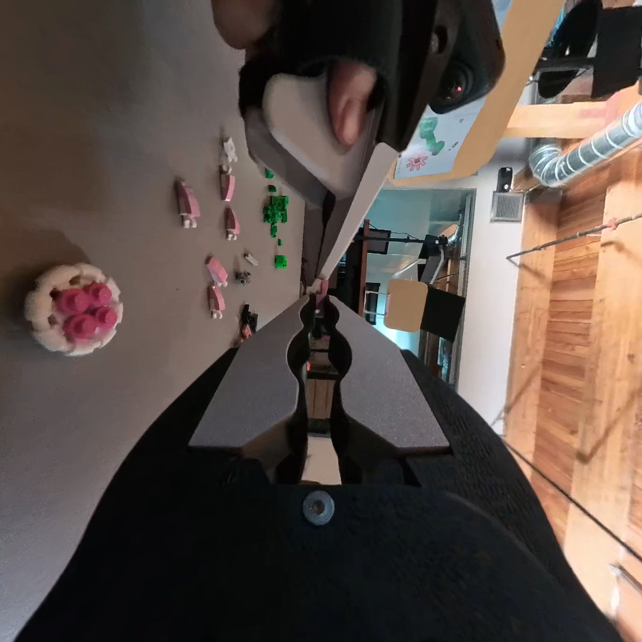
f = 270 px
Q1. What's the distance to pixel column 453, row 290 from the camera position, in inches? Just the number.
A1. 161.5

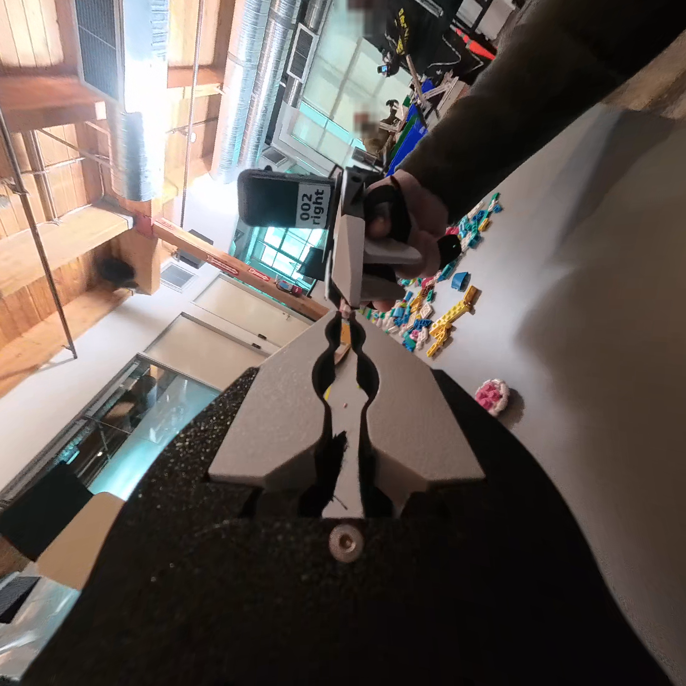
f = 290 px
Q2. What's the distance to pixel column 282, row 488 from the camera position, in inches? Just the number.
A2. 2.6

